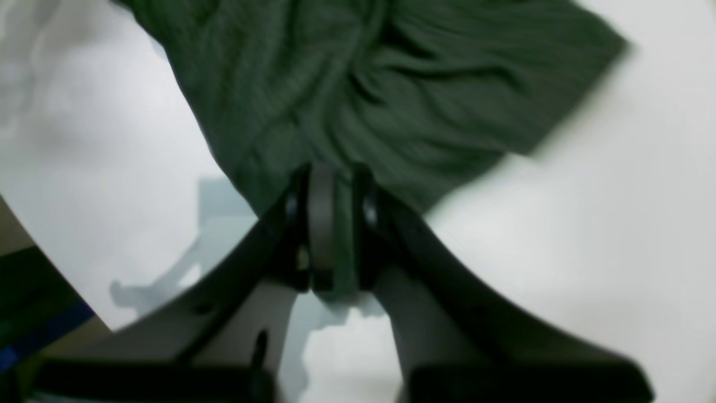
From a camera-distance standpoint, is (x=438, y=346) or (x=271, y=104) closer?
(x=438, y=346)

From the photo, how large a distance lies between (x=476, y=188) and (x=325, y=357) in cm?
13.1

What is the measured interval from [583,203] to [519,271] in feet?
0.175

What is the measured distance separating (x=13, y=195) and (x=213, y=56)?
0.437ft

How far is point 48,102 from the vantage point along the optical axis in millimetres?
157

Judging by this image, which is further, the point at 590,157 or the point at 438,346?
the point at 590,157

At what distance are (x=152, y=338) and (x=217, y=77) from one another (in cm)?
13.9

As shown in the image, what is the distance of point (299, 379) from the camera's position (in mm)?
181

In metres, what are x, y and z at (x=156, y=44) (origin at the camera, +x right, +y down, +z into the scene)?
(-0.103, -0.081, 0.156)

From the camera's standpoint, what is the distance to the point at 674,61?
16.8cm

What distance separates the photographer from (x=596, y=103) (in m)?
0.168

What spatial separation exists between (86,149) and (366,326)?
179 millimetres

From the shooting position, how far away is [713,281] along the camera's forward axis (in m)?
0.186

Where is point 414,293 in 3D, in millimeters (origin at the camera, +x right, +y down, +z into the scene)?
(13, 21, 71)

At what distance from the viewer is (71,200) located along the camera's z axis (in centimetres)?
16.4

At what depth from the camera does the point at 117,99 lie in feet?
0.520

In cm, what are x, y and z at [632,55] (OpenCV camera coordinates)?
(15.1, -8.0, 16.5)

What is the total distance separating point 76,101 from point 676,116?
32.8cm

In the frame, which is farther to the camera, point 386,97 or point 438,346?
point 386,97

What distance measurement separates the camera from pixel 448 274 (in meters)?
0.067

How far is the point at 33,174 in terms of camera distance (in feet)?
0.528
